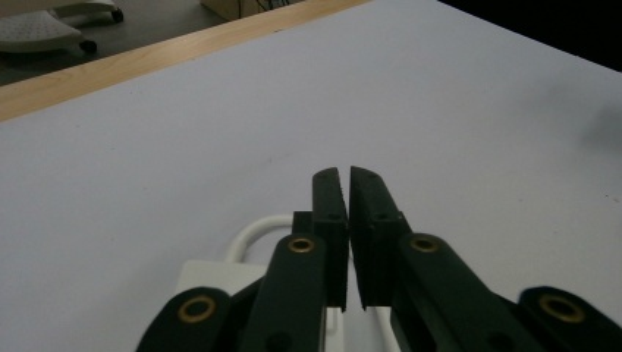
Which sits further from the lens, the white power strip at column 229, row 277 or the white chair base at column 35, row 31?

the white chair base

